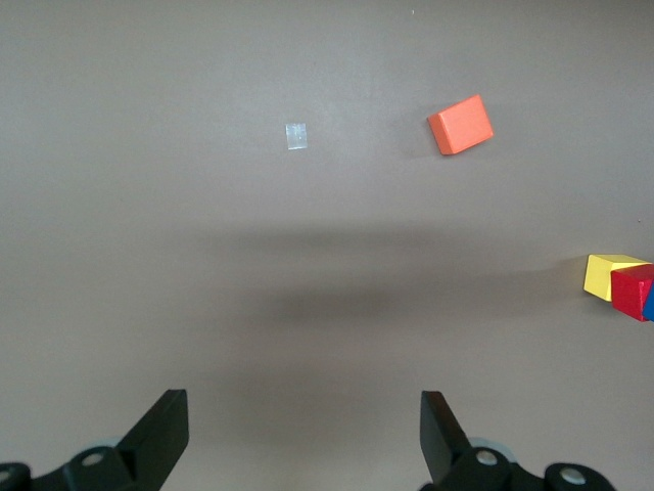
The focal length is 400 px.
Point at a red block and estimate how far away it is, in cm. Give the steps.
Pixel: (629, 281)
Edge pixels: (632, 267), (632, 316)
Size in pixels = 316 - 267 = 49 px
Real size ~ 5.8 cm
Depth = focal length * real size / size in pixels = 400 * 5.8 / 49 = 47.3 cm
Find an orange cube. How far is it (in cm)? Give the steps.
Pixel: (462, 125)
Edge pixels: (452, 105), (470, 146)
Size in pixels = sqrt((470 - 452)**2 + (146 - 105)**2) = 45 px
Real size ~ 4.9 cm
Depth = focal length * real size / size in pixels = 400 * 4.9 / 45 = 43.6 cm
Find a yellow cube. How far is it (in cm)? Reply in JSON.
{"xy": [600, 266], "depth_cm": 49.6}
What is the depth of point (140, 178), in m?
0.492
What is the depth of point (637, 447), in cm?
58.5
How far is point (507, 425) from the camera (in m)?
0.574
